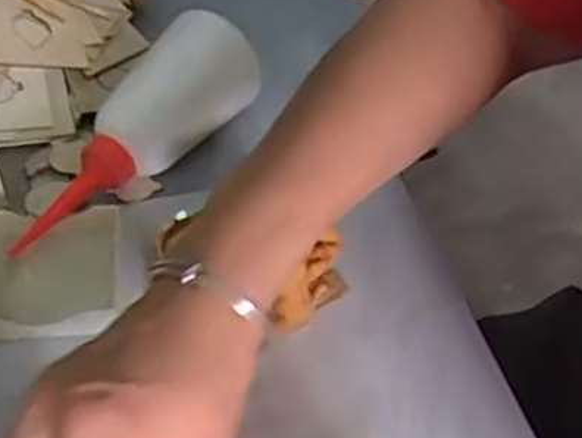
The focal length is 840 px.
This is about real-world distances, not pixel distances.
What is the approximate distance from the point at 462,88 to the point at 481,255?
97.6 centimetres

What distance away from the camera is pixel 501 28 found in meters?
0.36

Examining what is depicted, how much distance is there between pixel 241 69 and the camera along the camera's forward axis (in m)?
0.49

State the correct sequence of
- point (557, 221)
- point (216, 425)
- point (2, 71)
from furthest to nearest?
point (557, 221)
point (2, 71)
point (216, 425)

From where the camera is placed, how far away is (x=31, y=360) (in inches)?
15.66

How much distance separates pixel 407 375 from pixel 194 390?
156mm

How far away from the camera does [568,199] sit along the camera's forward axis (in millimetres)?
1336

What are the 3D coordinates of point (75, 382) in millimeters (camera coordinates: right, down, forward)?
(-70, 53, 270)

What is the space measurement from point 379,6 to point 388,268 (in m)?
0.14

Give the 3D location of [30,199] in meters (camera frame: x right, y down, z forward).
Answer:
(-0.147, -0.011, 0.468)

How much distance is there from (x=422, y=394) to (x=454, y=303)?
57 millimetres

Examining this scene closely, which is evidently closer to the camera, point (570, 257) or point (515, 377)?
point (515, 377)

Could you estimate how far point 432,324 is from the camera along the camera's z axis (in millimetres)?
427

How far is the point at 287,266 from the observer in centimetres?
31.6

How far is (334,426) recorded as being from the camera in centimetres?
38.8

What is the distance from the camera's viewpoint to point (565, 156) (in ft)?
4.33

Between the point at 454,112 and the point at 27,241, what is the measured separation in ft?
0.75

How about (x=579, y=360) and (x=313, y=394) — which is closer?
(x=313, y=394)

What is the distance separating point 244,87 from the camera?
1.620 ft

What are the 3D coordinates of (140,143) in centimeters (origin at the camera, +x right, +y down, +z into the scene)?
(-8.3, -4.2, 46.1)

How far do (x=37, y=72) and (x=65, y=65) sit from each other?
0.02m

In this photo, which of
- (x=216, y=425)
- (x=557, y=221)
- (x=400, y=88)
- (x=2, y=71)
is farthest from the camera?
(x=557, y=221)

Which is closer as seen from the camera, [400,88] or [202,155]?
[400,88]
